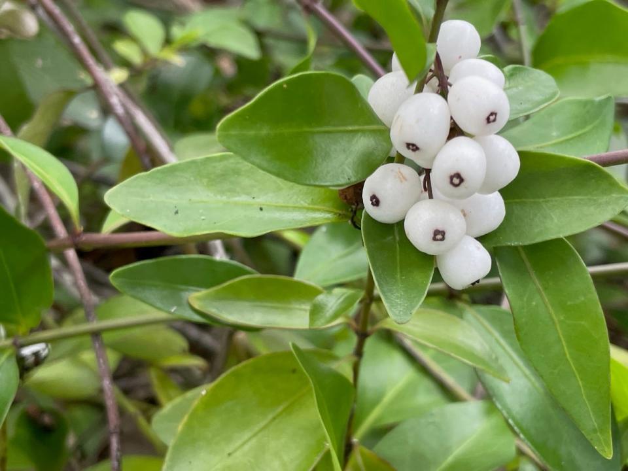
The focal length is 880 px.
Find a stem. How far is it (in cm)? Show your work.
Pixel: (360, 350)
Edge pixels: (346, 454), (369, 269)
Apparent span = sqrt((369 - 346)^2 + (454 - 269)^2) = 186 px
Real span ≈ 3.1 cm
Distance from the camera = focal length * real span / apparent span = 880 * 3.1 / 186 = 14.7 cm
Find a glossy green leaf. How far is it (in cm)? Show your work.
Pixel: (222, 199)
Edge pixels: (104, 195), (346, 207)
Apparent span = sqrt((346 - 104)^2 + (207 - 195)^2) = 242 px
Real span ≈ 3.4 cm
Distance from the camera = focal length * real span / apparent span = 880 * 3.4 / 242 = 12.4 cm
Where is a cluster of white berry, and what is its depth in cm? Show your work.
Pixel: (445, 156)
Edge pixels: (445, 281), (447, 22)
Apparent span = sqrt((447 - 445)^2 + (281 - 22)^2) = 259 px
Real span ≈ 3.1 cm
Distance from the camera = focal length * real span / apparent span = 880 * 3.1 / 259 = 10.5 cm
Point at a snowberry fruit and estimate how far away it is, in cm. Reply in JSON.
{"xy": [421, 127], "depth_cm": 9.9}
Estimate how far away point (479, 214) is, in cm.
10.9
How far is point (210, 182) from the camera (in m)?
0.12
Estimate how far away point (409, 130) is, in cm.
10.0
